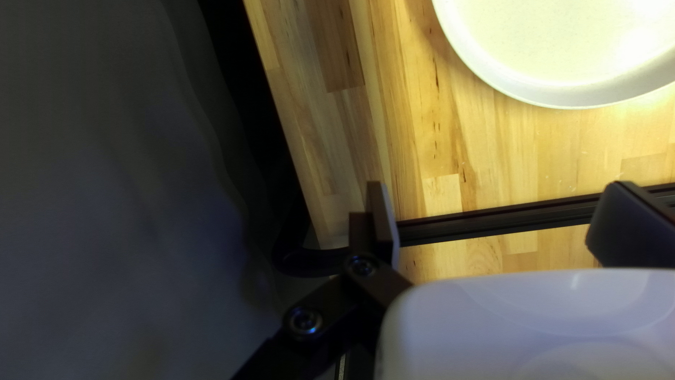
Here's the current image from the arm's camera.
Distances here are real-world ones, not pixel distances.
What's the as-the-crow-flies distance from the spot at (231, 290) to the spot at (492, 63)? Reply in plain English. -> 34.2 cm
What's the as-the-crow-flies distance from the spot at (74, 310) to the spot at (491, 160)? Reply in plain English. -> 35.0 cm
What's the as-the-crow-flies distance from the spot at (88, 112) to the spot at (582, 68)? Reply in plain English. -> 38.1 cm
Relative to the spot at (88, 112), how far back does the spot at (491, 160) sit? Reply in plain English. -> Around 6.8 cm deeper.
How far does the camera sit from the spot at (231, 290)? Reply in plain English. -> 41.7 cm, roughly.
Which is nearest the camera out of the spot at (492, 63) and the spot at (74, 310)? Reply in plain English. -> It looks like the spot at (74, 310) is nearer.
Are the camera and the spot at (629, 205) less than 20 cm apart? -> Yes
